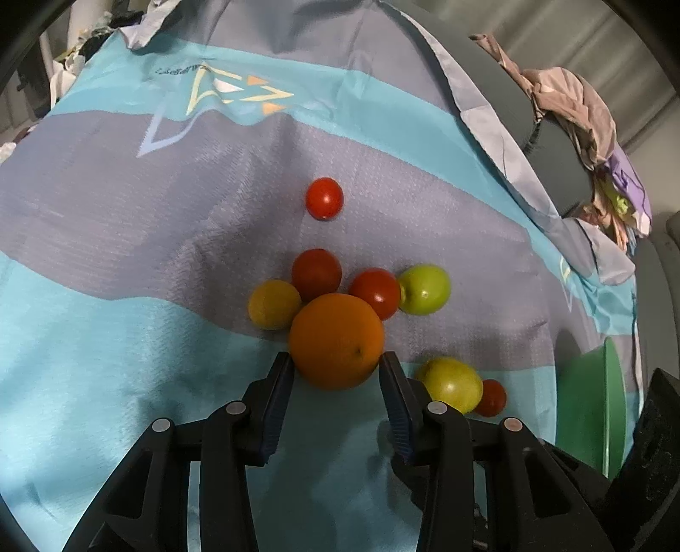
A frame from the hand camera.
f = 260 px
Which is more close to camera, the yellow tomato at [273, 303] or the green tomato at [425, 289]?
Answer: the yellow tomato
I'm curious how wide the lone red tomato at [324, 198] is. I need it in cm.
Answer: 2.6 centimeters
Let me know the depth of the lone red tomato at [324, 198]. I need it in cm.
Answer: 16.2 centimeters
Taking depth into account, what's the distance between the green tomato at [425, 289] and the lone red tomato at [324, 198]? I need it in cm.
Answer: 8.6 centimeters
